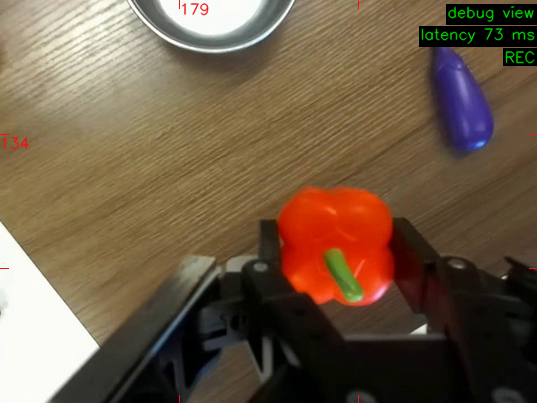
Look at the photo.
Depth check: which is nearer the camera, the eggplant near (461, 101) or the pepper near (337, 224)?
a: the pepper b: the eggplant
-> a
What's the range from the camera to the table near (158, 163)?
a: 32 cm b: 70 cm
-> a
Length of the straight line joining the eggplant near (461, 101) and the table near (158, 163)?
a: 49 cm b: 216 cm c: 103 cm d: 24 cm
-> d
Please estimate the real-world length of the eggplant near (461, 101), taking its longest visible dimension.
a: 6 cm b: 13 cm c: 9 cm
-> c
